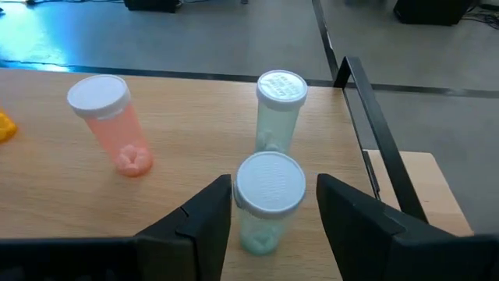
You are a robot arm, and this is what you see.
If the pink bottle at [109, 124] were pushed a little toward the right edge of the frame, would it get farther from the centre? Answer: No.
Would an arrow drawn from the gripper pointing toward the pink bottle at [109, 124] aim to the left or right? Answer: Left.
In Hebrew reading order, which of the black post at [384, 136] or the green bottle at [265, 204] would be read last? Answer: The green bottle.
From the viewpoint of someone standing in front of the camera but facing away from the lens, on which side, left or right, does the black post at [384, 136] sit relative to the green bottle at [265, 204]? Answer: Right.
